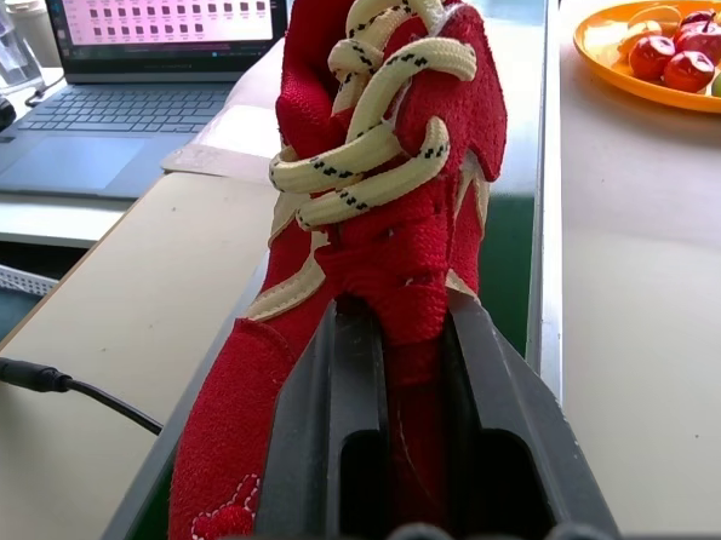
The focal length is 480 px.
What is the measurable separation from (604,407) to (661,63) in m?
0.297

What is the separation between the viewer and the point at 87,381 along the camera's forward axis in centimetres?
20.2

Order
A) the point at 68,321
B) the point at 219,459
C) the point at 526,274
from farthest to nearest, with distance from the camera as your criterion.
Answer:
the point at 68,321, the point at 526,274, the point at 219,459

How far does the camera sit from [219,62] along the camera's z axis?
562 millimetres

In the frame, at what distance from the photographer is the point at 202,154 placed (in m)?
0.325

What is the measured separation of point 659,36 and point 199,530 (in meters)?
0.437

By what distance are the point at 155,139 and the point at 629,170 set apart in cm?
40.5

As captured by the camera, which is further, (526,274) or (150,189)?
(150,189)

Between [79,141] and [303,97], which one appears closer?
[303,97]

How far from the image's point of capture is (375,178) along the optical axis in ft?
0.262

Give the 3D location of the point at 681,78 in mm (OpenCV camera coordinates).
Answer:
(228, -137, 337)

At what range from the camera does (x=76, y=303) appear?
23.9 cm

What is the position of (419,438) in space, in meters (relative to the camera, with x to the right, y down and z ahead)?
(0.009, 0.026, 0.073)

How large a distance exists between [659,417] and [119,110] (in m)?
0.561

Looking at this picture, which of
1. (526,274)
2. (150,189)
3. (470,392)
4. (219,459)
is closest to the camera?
(470,392)

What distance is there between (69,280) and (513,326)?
23.1cm

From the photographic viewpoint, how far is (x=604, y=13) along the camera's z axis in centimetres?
42.9

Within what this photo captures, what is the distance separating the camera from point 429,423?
0.241 feet

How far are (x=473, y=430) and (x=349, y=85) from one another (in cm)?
6.9

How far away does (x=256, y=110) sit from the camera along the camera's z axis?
14.19 inches

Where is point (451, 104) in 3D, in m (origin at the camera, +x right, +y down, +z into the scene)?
(0.015, -0.028, 0.080)

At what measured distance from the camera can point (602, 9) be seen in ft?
1.406

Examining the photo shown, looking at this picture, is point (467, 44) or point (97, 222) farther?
point (97, 222)
